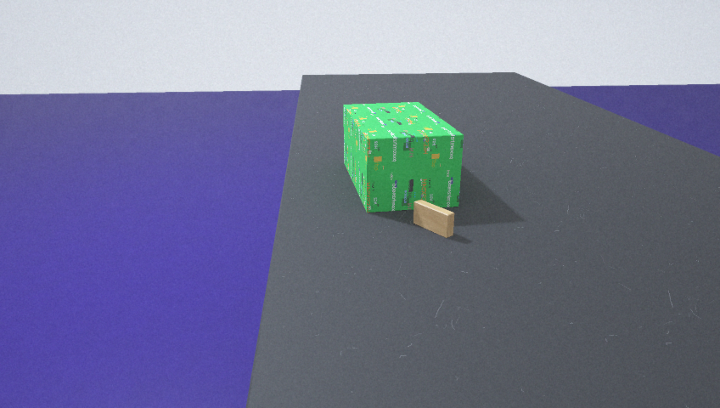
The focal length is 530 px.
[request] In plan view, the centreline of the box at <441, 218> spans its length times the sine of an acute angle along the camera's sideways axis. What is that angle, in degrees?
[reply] around 39°
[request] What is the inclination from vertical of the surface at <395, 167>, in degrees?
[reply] around 0°
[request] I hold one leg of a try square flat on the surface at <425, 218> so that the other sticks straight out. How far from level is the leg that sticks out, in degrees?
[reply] around 0°
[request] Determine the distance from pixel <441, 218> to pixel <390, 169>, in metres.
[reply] around 0.099 meters
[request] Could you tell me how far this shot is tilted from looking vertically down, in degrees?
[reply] around 68°
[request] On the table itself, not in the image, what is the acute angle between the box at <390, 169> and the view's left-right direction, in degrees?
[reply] around 81°
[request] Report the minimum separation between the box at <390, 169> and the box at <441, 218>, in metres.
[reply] around 0.037 meters
